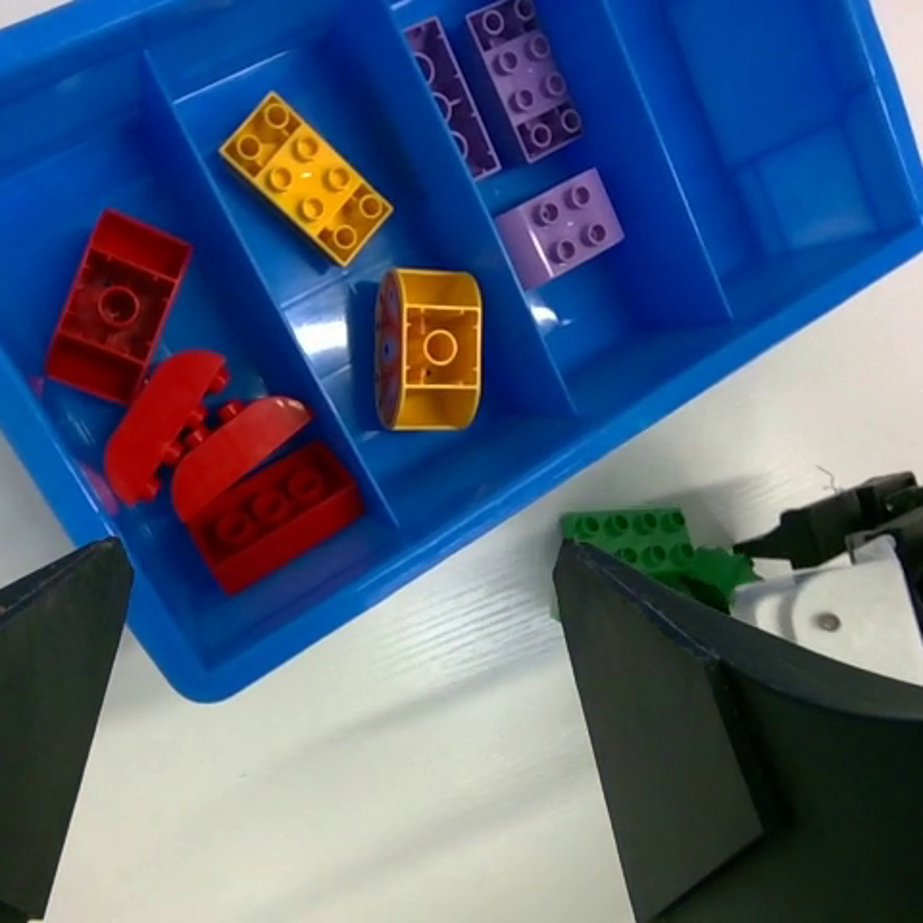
The range from the camera to the purple bricks at (560, 224) is 301 mm.
The span of the yellow brick at (306, 177) along its longest direction is 64 mm.
The yellow brick at (306, 177) is roughly 32 mm across.
In camera coordinates, the red bricks at (116, 304) have a depth of 262 mm.
